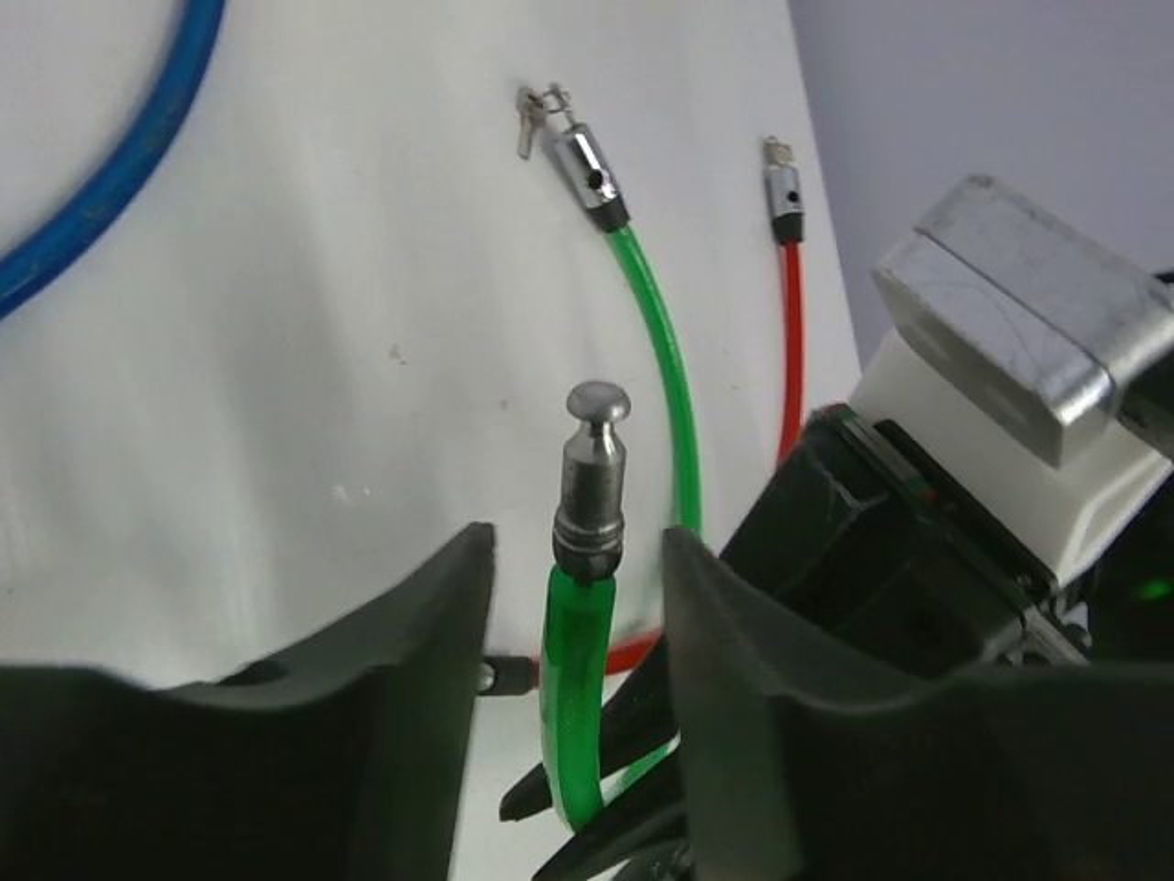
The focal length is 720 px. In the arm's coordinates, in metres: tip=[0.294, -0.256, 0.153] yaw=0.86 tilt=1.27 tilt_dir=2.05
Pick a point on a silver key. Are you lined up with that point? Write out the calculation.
Silver key: at (532, 109)
Going straight down, the gripper lands at: (257, 565)
Gap right in the picture: about 0.119 m
Gap up in the picture: about 0.244 m
Picture right, in the arm's axes = (cos(yaw), sin(yaw)) = (cos(0.86), sin(0.86)) = (0.652, 0.758)
Picture up, in the arm's axes = (-sin(yaw), cos(yaw)) = (-0.758, 0.652)
Move = gap right * picture right + gap up * picture up = 0.119 * (0.652, 0.758) + 0.244 * (-0.758, 0.652) = (-0.107, 0.249) m
New position = tip + move = (0.294, -0.256) + (-0.107, 0.249) = (0.187, -0.007) m
Distance to move = sqrt((-0.107)^2 + 0.249^2) = 0.271 m
Lined up (within 0.02 m)? 0.271 >= 0.02, so no
